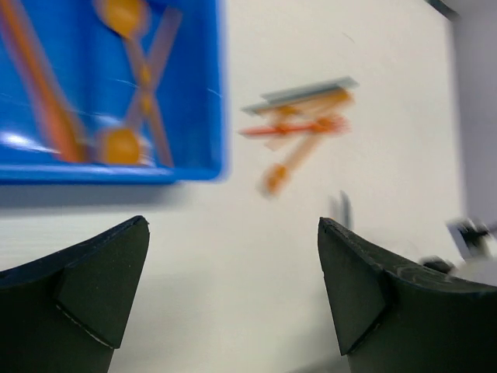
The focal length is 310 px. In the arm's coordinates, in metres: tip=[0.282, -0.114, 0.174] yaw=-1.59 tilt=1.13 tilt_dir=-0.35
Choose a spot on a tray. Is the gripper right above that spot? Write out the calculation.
Tray: pixel (194, 94)
Going straight down, the gripper lands at: (139, 228)
Error right in the image ≈ 0.032 m
Error up in the image ≈ 0.122 m
Image right, in the arm's axes = (cos(yaw), sin(yaw)) = (cos(-1.59), sin(-1.59)) = (-0.019, -1.000)
Image up, in the arm's axes = (-sin(yaw), cos(yaw)) = (1.000, -0.019)
Move = error right * image right + error up * image up = 0.032 * (-0.019, -1.000) + 0.122 * (1.000, -0.019) = (0.121, -0.034) m
Target = tip + move = (0.282, -0.114) + (0.121, -0.034) = (0.403, -0.148) m
Distance to move = sqrt(0.121^2 + (-0.034)^2) = 0.126 m
Lined up (within 0.02 m)? 0.126 >= 0.02, so no
